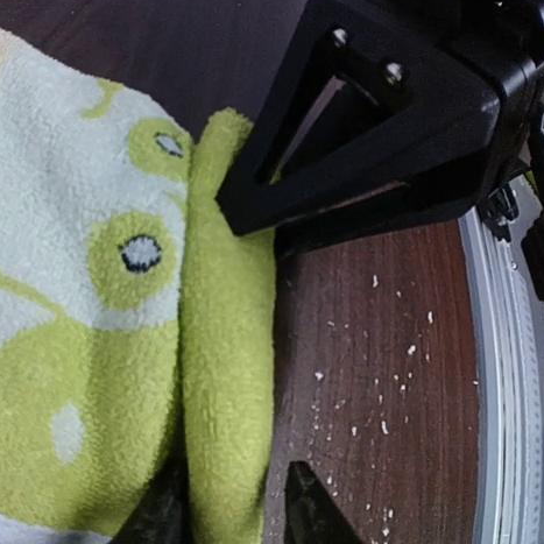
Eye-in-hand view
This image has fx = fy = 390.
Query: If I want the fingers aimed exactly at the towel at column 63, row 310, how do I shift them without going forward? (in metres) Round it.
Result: left 0.04 metres / up 0.05 metres
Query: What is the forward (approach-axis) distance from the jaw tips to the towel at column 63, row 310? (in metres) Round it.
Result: 0.01 metres
